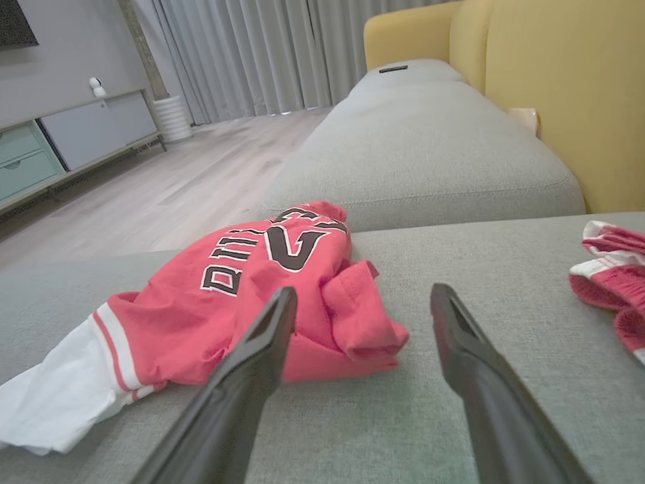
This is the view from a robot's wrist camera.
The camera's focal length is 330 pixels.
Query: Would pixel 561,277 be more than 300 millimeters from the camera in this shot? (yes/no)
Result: No
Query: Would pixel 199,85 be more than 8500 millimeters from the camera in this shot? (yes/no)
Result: No
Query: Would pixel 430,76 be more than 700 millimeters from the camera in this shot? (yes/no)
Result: Yes
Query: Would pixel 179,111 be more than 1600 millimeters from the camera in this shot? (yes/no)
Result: Yes
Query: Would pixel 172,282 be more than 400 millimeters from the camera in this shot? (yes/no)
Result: No
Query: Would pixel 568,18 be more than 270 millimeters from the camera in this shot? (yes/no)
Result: Yes
